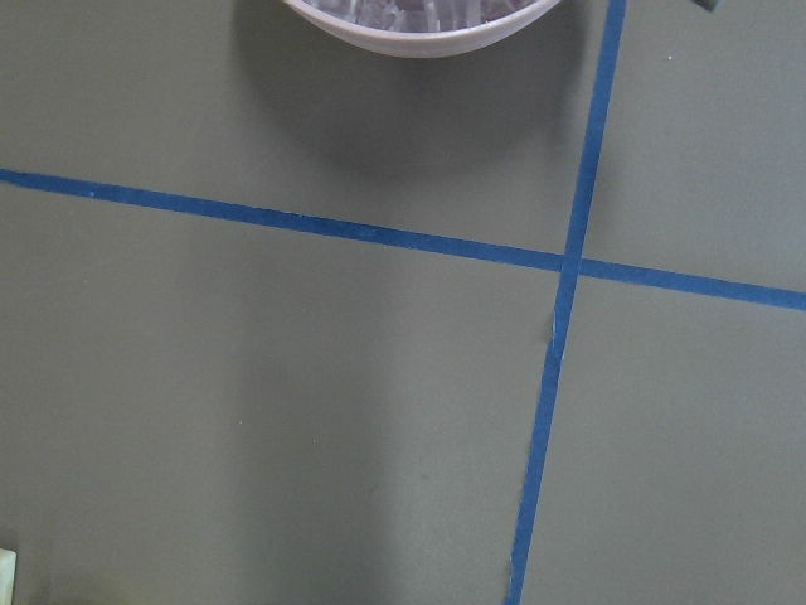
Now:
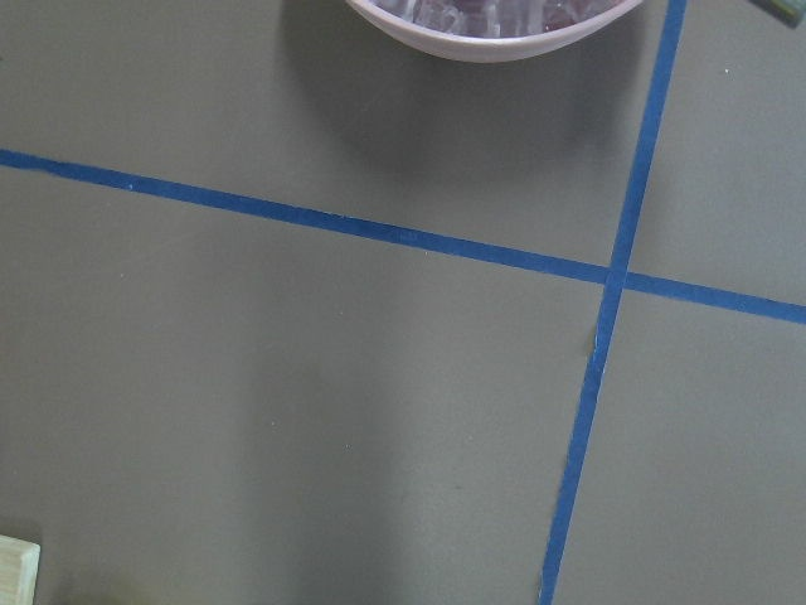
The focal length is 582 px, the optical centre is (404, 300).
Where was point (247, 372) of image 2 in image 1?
[213, 372]
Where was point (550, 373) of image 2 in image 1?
[511, 361]
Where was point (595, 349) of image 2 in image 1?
[553, 336]
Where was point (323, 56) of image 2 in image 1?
[275, 58]
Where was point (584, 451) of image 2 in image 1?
[548, 437]
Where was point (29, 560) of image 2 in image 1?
[5, 567]
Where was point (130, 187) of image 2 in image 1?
[91, 194]
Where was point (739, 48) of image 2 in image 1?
[682, 35]
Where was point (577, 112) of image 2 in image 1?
[526, 104]
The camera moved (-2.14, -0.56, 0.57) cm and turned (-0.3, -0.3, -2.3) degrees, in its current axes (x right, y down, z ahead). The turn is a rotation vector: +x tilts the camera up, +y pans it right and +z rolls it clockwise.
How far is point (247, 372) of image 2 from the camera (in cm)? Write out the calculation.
In image 1: (213, 372)
Lens distortion: small
Without the rotation = (213, 372) rotated by (0.3, 0.3, 2.3) degrees = (214, 361)
Parallax in x = 214 - 247 = -33 px
Pixels from centre = 214 - 404 = -190 px
Depth = (focal length * move right - pixels from centre * move ahead) / parallax = (582 * (-2.14) - (-190) * 0.57) / (-33) = (-1245.48 - (-108.3)) / (-33) = -1137.18 / (-33) = 34.5 cm
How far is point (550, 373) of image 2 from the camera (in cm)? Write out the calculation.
In image 1: (511, 361)
Lens distortion: small
Without the rotation = (511, 361) rotated by (0.3, 0.3, 2.3) degrees = (512, 362)
Parallax in x = 512 - 550 = -38 px
Pixels from centre = 512 - 404 = 108 px
Depth = (focal length * move right - pixels from centre * move ahead) / parallax = (582 * (-2.14) - 108 * 0.57) / (-38) = (-1245.48 - 61.56) / (-38) = -1307.04 / (-38) = 34.4 cm
